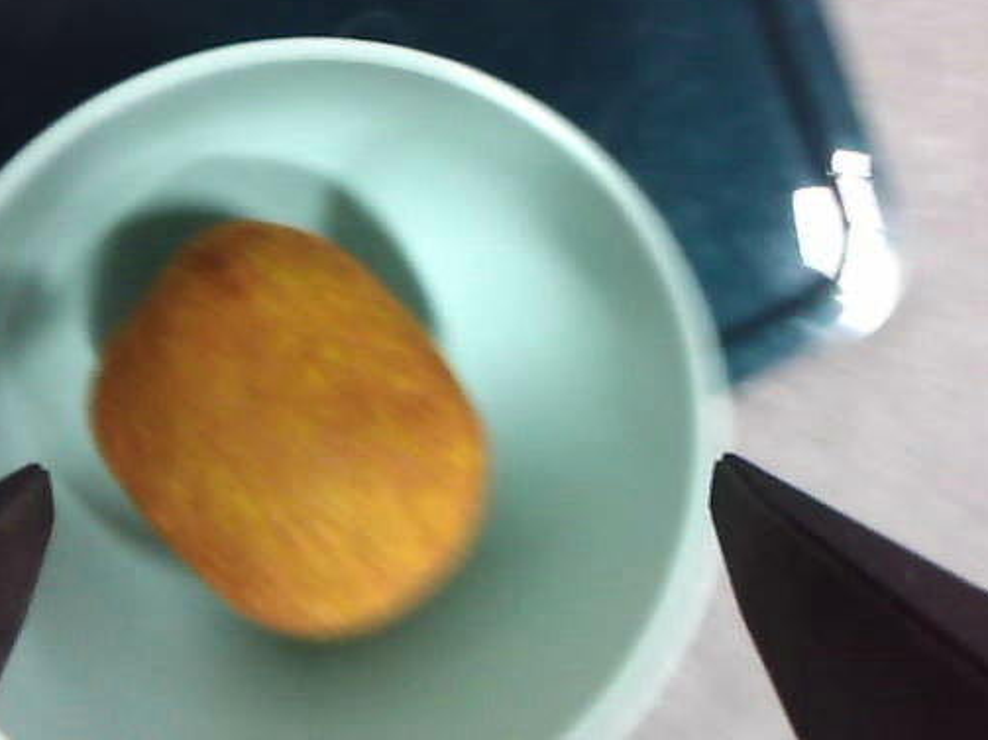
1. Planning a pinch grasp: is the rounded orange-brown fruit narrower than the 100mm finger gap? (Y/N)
Y
